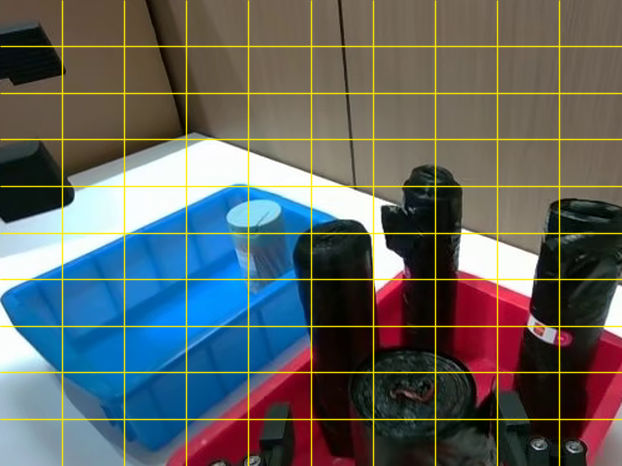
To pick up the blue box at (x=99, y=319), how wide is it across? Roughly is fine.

Around 244 mm

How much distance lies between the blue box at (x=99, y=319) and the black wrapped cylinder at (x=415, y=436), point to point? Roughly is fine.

Around 384 mm

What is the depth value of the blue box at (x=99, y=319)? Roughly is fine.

Around 437 mm

